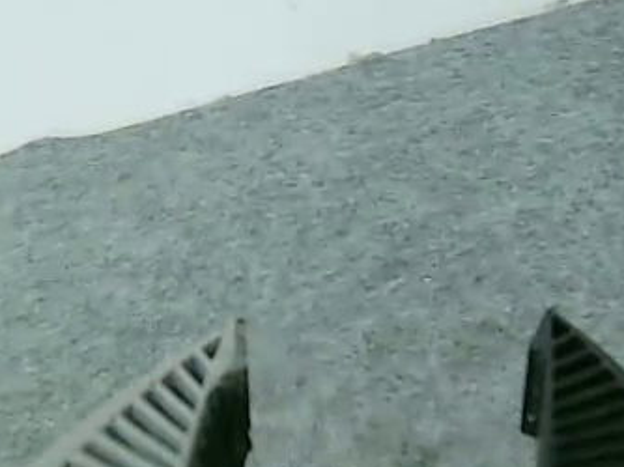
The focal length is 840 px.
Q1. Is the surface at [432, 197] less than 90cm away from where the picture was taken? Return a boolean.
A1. true

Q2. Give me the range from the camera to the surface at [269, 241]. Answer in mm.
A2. The camera is 361mm from the surface at [269, 241].

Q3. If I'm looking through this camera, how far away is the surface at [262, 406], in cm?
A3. The depth is 29.3cm.

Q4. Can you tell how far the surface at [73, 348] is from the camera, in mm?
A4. The surface at [73, 348] sits about 335mm away.

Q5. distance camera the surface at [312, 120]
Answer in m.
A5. 0.430m or so.

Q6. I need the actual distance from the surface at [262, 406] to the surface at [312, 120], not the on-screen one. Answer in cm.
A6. I get 18.1cm.

